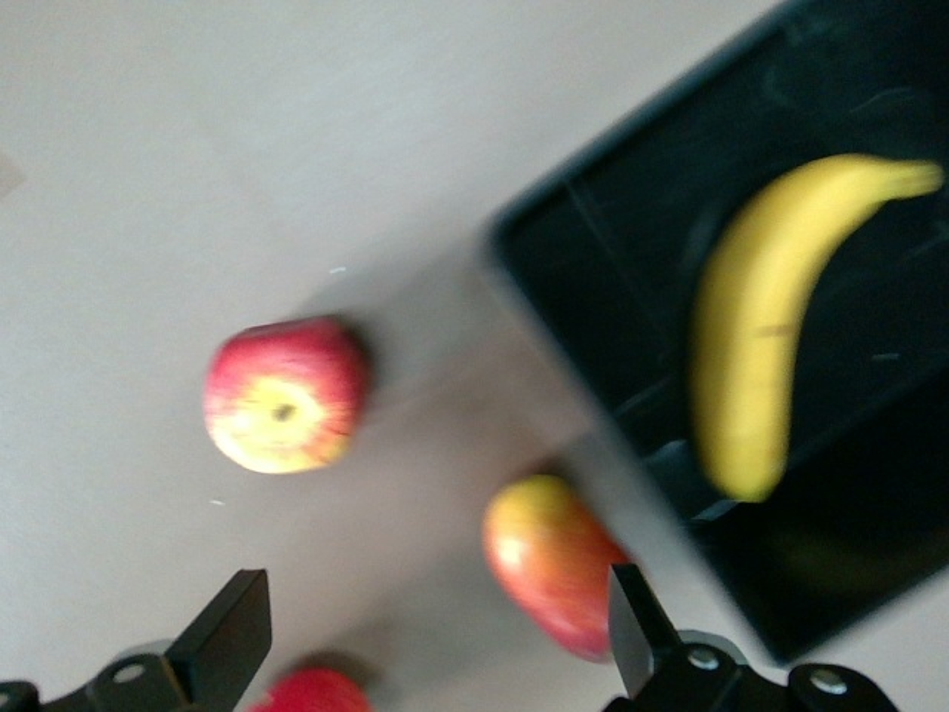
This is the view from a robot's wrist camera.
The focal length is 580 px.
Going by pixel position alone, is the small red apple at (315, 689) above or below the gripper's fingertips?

Below.

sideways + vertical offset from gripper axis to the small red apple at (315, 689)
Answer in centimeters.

Left 8.1 cm, down 13.2 cm.

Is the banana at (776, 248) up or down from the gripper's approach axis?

Up.

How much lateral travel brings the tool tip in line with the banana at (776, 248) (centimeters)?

Right 14.7 cm.

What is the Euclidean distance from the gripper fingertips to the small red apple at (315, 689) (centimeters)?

20.9 cm.

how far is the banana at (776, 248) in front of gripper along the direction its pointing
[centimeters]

11.0 cm.

